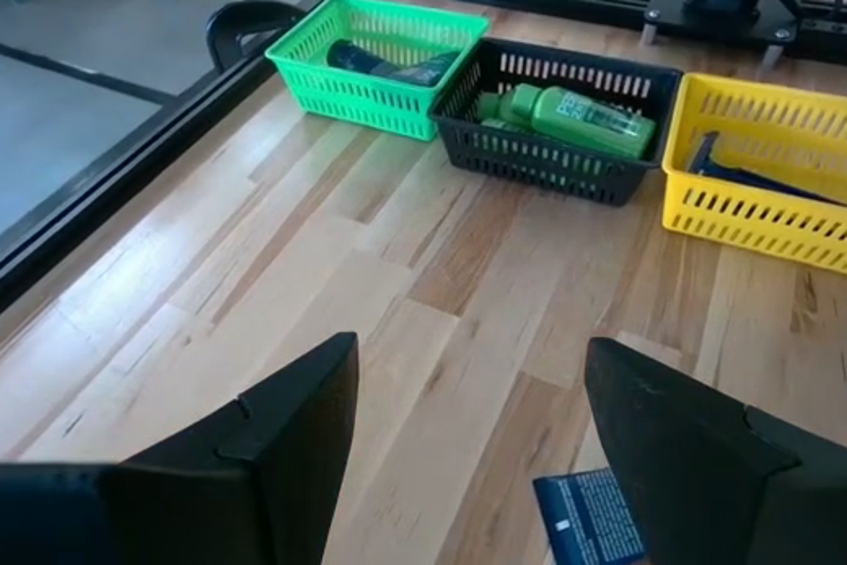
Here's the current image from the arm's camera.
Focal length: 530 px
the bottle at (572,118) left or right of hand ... right
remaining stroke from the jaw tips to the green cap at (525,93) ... 30.8 cm
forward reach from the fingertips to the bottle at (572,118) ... 28.2 cm
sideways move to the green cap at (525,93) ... 6.1 cm right
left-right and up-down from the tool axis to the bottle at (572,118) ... 9.0 cm right / 3.4 cm up
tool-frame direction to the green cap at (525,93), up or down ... up
